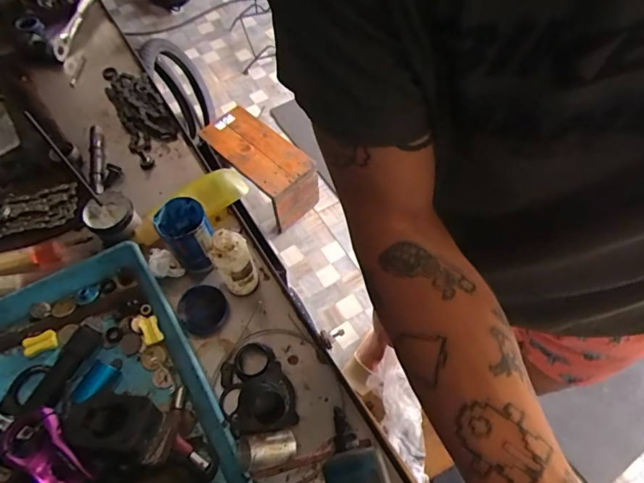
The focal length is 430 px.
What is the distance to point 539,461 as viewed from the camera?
0.726ft

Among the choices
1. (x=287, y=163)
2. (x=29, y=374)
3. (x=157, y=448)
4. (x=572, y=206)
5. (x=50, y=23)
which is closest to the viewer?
(x=572, y=206)

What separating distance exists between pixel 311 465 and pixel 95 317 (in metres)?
0.287

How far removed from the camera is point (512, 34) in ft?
0.700

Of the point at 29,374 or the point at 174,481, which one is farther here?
the point at 29,374

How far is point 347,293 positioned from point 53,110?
1038 millimetres

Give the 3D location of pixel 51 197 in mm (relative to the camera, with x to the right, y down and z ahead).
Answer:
(-352, -57, 568)

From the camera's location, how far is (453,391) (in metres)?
0.253

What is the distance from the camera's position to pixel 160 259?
0.511 m

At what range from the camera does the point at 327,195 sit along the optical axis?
165.6 centimetres

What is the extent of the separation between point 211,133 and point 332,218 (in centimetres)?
53.2

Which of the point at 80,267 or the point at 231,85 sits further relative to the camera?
the point at 231,85

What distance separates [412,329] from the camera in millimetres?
278

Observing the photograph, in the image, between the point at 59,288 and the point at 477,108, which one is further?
the point at 59,288

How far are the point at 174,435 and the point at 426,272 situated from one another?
11.93 inches

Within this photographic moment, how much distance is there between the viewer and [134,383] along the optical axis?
465 millimetres

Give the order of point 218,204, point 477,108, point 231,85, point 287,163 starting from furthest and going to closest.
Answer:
point 231,85 > point 287,163 > point 218,204 > point 477,108

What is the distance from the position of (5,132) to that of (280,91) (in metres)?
1.431

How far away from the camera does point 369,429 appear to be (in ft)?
1.475

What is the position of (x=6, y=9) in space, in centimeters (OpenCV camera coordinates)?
(-53.2, -39.0, 73.5)

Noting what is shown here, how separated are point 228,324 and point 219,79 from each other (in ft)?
5.481

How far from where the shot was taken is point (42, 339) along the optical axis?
0.470m

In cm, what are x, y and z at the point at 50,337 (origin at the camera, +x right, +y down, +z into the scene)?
(-29.3, 10.4, 47.2)
